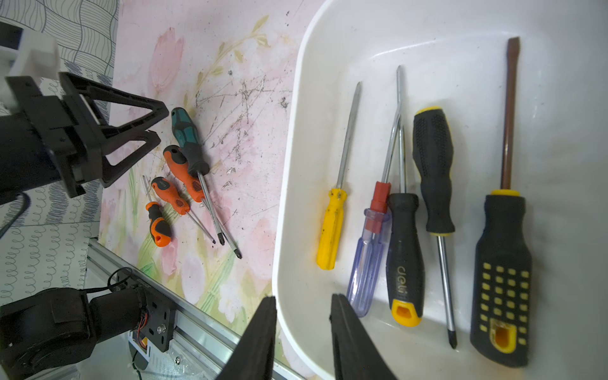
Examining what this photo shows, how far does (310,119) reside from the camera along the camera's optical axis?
0.566 ft

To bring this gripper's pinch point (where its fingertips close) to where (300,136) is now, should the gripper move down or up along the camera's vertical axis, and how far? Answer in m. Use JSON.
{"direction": "up", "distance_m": 0.086}

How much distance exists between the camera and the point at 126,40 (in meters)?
0.494

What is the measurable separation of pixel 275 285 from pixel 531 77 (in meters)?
0.219

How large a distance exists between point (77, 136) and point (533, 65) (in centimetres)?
34.6

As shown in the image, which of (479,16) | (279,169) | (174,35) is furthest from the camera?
(174,35)

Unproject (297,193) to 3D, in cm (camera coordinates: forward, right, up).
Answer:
(16.8, -0.3, -0.6)

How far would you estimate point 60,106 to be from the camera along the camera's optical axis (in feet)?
0.580

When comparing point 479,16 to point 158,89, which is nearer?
point 479,16

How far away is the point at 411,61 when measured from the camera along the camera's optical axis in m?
0.178

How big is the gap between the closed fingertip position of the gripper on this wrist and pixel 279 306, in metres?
0.071

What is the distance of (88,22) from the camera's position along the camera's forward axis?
20.24 inches

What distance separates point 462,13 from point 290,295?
228 mm

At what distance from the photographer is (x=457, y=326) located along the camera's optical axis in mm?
153

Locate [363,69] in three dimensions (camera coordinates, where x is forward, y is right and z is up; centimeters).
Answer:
(19.9, 5.8, 10.1)

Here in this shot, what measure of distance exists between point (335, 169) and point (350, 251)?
7.3 cm

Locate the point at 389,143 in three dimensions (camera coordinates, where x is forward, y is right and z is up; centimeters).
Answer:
(18.2, 7.6, 3.4)

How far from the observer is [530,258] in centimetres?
12.2

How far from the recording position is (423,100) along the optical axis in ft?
0.564

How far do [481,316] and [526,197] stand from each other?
0.078 m

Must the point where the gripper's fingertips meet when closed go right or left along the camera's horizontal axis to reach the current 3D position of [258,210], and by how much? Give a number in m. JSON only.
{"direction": "left", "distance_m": 0.053}

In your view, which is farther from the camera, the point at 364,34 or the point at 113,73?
the point at 113,73

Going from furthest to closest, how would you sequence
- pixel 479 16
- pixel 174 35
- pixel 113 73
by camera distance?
pixel 113 73 → pixel 174 35 → pixel 479 16

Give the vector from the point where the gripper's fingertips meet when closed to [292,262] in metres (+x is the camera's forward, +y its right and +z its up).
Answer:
(0.076, -0.008, -0.007)

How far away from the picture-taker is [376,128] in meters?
0.190

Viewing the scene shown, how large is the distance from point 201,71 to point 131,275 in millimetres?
375

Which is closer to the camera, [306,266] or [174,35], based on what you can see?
[306,266]
